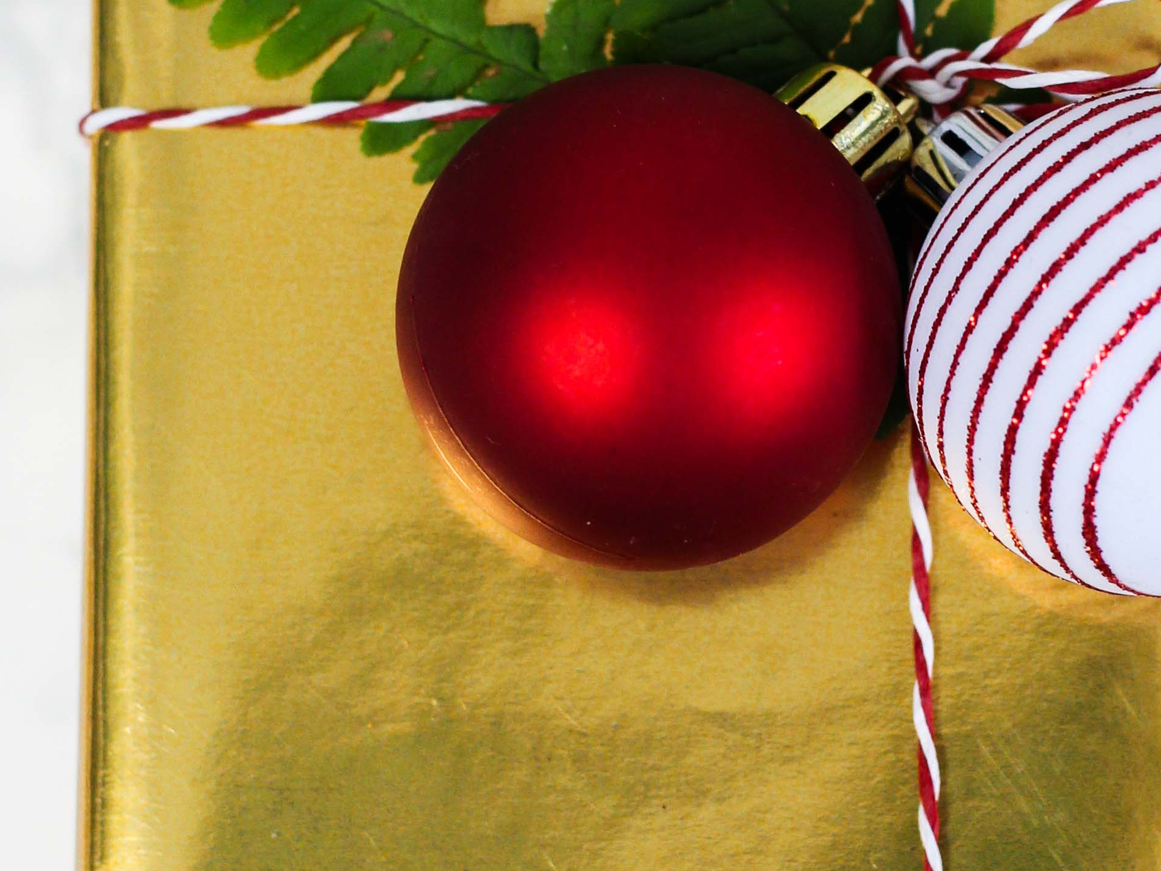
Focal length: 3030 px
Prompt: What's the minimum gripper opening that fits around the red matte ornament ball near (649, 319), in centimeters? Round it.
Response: Roughly 6 centimeters.

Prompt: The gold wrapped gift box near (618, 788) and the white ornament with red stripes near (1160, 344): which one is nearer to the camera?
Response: The white ornament with red stripes.

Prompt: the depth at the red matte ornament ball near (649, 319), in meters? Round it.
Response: Roughly 0.34 meters.

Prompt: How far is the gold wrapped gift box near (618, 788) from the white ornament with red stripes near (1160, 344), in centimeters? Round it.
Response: Roughly 12 centimeters.

